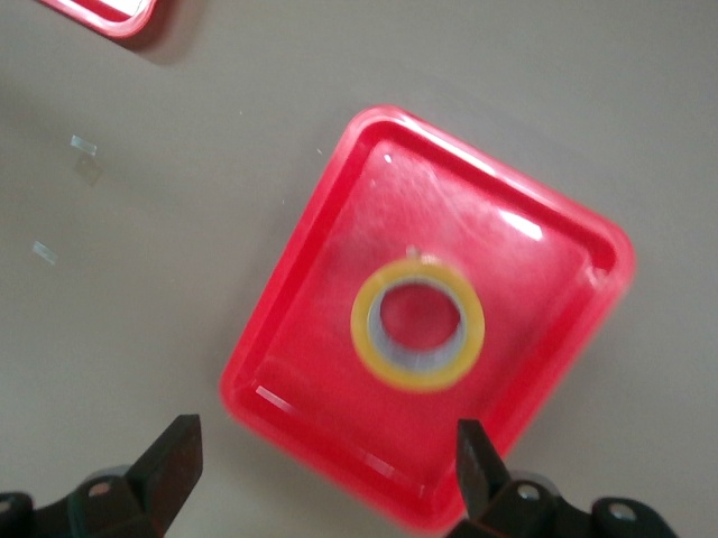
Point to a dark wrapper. This photo doesn't show any dark wrapper.
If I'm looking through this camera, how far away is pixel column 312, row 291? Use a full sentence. Pixel column 312, row 291 has a depth from the camera of 42.8 cm.
